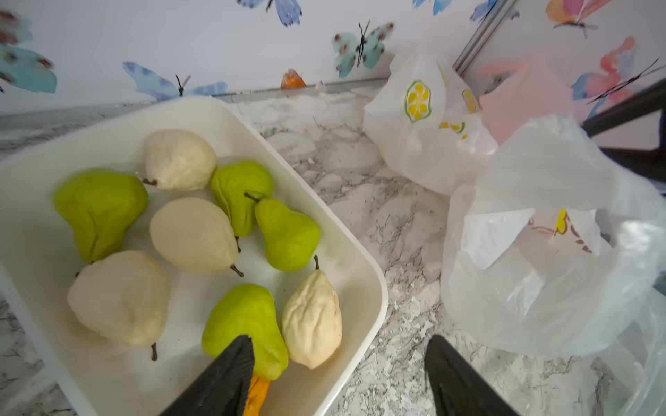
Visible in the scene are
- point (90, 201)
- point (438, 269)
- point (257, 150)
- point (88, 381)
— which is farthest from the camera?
point (438, 269)

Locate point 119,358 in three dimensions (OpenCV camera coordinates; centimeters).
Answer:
(-21.2, 13.4, 22.7)

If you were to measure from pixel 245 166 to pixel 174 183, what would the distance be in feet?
0.251

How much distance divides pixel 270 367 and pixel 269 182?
0.189 meters

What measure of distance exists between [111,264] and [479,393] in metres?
0.279

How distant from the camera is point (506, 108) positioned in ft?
1.438

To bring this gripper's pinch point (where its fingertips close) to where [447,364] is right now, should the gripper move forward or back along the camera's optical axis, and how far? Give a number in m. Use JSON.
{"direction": "back", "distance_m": 0.018}

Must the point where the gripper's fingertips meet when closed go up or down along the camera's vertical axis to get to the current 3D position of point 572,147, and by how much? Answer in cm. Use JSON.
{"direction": "up", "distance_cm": 9.5}

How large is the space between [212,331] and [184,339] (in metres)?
0.068

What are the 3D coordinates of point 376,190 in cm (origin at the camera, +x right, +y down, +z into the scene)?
(7.1, -3.5, 41.2)

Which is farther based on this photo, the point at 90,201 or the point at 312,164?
the point at 312,164

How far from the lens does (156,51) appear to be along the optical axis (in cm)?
33.3

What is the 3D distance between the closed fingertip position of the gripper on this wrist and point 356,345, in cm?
16.1

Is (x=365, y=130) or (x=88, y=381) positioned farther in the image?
(x=365, y=130)

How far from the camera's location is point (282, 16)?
0.370m

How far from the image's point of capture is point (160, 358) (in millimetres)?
235

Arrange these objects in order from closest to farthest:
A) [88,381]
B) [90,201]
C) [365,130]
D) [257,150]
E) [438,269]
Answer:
[88,381] < [90,201] < [257,150] < [438,269] < [365,130]

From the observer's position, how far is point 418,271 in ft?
1.214

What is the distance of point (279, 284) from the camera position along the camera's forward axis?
11.75 inches

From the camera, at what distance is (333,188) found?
389 mm

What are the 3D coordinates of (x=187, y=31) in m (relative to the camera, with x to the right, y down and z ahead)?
(-0.211, -0.240, 0.330)

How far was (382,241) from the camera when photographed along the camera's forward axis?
0.373 meters

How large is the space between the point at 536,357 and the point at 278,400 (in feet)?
1.304

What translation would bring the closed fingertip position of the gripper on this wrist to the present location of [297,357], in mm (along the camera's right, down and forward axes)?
(-37, 82, 131)

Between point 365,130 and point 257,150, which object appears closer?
point 257,150

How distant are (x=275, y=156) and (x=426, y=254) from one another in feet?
0.912

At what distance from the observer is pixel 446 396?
7.8cm
